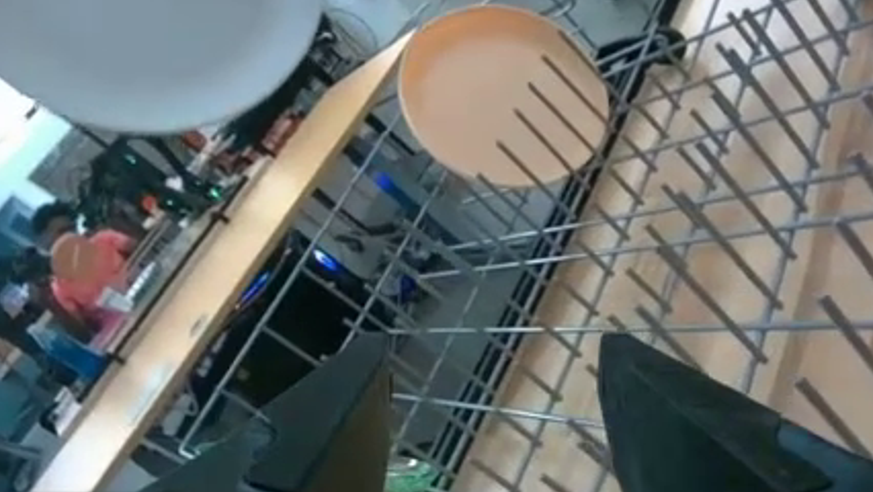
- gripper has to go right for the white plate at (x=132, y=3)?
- No
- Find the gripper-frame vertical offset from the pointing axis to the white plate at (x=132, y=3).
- 0.056 metres up
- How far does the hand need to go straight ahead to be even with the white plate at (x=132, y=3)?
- ~0.284 metres
